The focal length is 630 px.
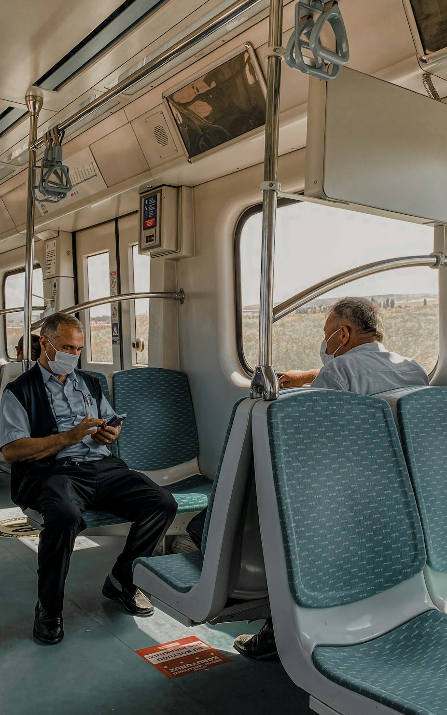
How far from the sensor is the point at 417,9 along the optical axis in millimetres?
2355

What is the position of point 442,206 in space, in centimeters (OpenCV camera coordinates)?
(84, -58, 241)

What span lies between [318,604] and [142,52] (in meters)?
2.79

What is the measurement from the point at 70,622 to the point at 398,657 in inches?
70.6

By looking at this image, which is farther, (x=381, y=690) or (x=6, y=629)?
(x=6, y=629)

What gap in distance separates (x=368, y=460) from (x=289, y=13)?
2035 mm

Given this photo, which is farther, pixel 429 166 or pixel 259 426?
pixel 429 166

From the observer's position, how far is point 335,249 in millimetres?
3586

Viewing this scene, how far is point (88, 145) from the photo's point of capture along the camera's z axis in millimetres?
4682

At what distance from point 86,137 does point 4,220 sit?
2528 mm

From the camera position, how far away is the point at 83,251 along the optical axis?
6.10 metres

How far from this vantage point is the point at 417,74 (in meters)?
2.51

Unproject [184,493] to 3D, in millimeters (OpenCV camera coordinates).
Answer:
(-235, 813, 3772)

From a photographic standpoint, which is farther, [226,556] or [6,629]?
[6,629]

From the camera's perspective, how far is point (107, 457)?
3461 mm

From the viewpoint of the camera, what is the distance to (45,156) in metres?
3.48

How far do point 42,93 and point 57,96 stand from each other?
0.11 metres

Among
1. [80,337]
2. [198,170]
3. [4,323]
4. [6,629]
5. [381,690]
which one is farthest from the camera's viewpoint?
[4,323]

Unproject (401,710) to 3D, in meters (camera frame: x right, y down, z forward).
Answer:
(0.37, 0.73, 1.30)

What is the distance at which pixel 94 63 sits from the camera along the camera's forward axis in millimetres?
3275

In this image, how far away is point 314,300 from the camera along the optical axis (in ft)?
12.2

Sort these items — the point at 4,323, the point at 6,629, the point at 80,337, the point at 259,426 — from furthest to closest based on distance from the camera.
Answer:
the point at 4,323, the point at 80,337, the point at 6,629, the point at 259,426

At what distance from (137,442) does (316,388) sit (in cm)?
227
